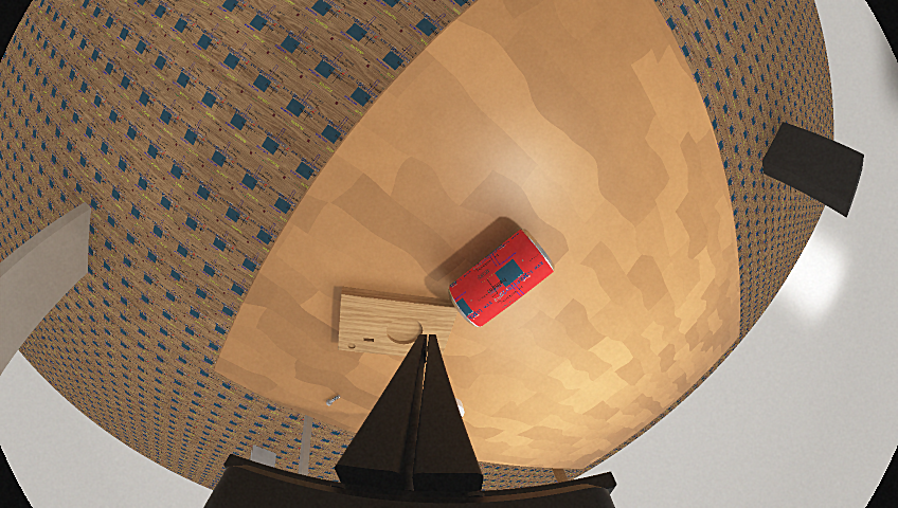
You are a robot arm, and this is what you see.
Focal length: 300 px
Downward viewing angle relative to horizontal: 59 degrees
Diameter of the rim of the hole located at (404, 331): 51 mm
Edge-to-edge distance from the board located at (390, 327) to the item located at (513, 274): 9 mm
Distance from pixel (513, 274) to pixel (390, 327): 186 mm
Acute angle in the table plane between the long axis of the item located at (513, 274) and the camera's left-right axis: 39 degrees
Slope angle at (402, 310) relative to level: 0 degrees
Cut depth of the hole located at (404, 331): 7 mm
